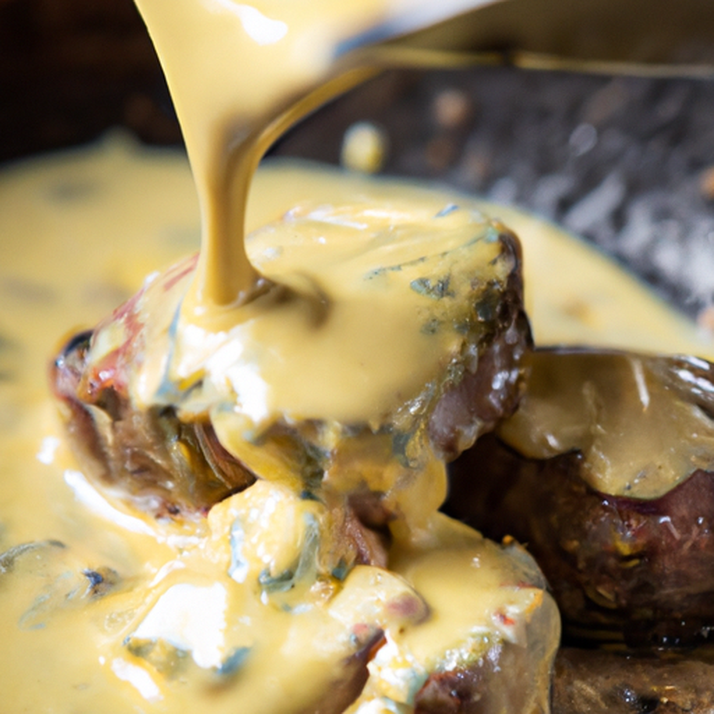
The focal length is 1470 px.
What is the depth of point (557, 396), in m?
0.16
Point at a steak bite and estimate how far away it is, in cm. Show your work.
Location: (243, 444)
Edges: (71, 435), (527, 327)
Apparent size = √((527 − 71)² + (435 − 327)²) = 469 px
True size ≈ 5.0 cm
Distance = focal length × true size / apparent size = 1470 × 5.0 / 469 = 15.7 cm
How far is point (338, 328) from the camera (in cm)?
15.2
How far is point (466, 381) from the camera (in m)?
0.15
